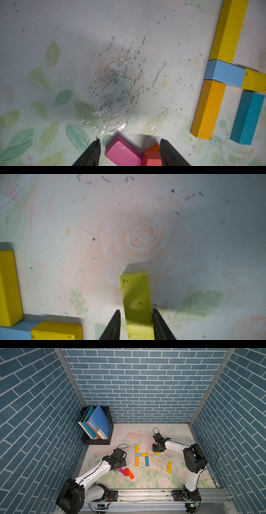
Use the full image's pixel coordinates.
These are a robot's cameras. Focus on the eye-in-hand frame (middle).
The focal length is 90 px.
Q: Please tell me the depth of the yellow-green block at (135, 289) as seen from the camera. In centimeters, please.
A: 8.7 cm
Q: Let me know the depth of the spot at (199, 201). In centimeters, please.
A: 9.1 cm
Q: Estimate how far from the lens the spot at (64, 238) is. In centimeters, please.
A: 11.3 cm
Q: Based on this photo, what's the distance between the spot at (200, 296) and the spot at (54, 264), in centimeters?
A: 17.7 cm
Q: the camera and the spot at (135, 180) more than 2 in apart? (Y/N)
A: Y
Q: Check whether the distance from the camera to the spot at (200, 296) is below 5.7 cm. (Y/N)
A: N
